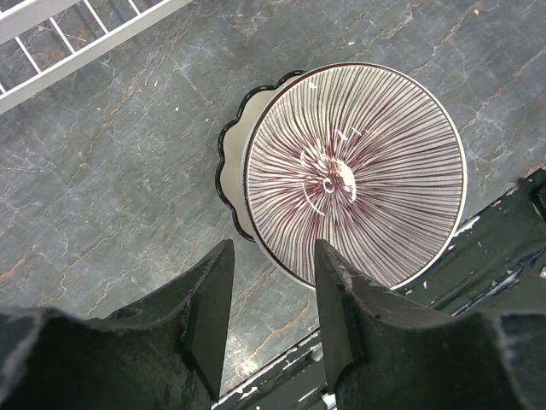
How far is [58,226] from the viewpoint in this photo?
0.864ft

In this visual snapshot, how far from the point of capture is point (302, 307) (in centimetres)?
27.9

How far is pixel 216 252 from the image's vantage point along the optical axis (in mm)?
125

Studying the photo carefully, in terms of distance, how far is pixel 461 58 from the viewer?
299 millimetres

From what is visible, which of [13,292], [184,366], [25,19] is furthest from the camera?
[13,292]

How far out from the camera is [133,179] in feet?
0.885

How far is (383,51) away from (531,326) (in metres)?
0.306

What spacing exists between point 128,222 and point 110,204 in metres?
0.020

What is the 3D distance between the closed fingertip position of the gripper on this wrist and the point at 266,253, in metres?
0.011

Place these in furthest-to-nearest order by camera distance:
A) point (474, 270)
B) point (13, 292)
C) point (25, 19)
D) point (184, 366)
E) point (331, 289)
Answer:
point (474, 270) > point (13, 292) > point (25, 19) > point (331, 289) > point (184, 366)

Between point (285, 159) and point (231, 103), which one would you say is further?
point (231, 103)

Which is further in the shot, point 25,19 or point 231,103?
point 231,103

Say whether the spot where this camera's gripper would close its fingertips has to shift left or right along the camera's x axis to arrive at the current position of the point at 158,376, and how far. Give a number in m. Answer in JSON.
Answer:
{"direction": "left", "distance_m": 0.018}

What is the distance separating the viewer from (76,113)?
0.876 feet

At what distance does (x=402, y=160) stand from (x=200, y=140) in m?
0.163

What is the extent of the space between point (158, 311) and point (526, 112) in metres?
0.360

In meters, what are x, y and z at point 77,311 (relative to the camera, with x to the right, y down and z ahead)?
(-0.160, 0.085, 0.263)

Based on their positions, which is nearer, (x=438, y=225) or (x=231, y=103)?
(x=438, y=225)

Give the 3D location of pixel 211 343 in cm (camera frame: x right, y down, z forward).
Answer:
(-1.9, 3.9, 9.4)

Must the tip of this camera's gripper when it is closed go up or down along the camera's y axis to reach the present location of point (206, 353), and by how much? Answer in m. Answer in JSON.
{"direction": "down", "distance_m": 0.020}

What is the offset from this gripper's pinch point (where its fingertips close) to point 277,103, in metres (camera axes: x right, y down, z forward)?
(0.002, -0.065, 0.004)

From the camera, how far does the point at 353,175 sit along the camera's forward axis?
200 millimetres

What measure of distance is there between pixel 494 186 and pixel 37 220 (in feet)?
1.278

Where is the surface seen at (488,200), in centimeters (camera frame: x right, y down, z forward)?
(18.9, -0.4, 29.7)

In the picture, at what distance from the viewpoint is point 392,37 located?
29.4 cm

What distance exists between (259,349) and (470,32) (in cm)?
33.7

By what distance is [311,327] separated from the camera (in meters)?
0.279
